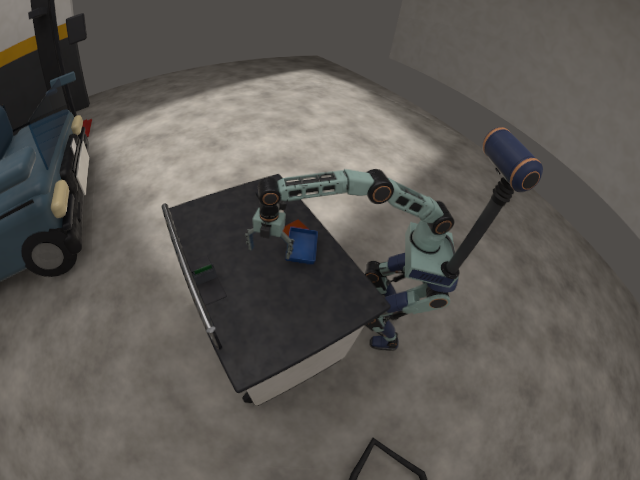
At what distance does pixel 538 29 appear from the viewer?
3894 millimetres

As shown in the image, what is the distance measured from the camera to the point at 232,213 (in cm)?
131.2

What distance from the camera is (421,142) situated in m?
3.796

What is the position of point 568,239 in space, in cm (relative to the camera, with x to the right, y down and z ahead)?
(333.2, -0.7, 289.7)

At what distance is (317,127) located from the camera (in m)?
3.630

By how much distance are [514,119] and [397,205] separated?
690.7 cm

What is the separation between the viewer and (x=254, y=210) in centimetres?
134.3

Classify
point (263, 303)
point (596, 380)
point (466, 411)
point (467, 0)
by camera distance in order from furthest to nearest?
1. point (467, 0)
2. point (596, 380)
3. point (466, 411)
4. point (263, 303)

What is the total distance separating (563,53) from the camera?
145.90 inches

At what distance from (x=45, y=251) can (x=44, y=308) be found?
18.13 inches

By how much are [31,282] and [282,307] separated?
2389 millimetres

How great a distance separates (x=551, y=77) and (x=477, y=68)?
199.7 centimetres

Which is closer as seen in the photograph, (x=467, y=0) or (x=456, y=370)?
(x=456, y=370)

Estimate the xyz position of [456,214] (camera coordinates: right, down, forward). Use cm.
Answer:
(142.7, -26.7, 280.3)

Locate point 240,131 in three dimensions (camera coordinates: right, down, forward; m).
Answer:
(-0.988, -1.349, 3.351)

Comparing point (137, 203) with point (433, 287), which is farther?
point (137, 203)

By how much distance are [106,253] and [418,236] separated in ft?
7.510

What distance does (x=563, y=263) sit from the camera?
2.566 metres

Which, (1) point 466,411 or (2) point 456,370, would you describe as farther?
(2) point 456,370

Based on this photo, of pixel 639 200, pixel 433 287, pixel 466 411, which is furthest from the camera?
pixel 639 200

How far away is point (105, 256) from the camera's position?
1908 mm

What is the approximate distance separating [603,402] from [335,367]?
103.44 inches

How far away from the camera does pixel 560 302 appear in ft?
7.144
